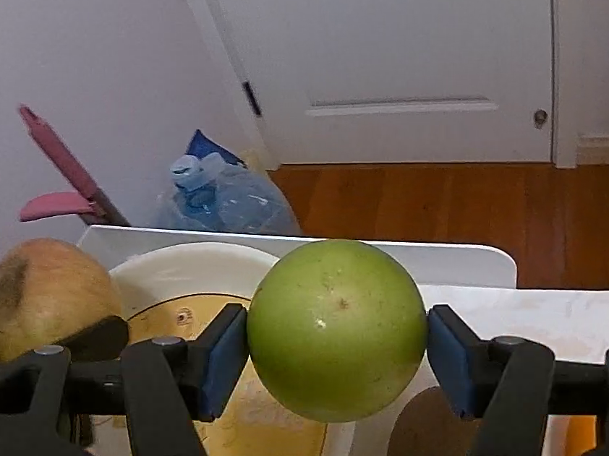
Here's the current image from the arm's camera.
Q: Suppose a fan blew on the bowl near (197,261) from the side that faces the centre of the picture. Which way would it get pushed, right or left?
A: left
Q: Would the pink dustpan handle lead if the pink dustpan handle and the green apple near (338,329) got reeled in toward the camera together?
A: no
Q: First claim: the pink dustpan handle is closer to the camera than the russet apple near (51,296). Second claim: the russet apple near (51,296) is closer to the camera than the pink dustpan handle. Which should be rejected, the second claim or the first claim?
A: the first claim
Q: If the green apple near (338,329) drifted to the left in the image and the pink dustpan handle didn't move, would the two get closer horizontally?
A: yes
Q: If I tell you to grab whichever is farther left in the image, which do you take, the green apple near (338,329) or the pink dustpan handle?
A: the pink dustpan handle
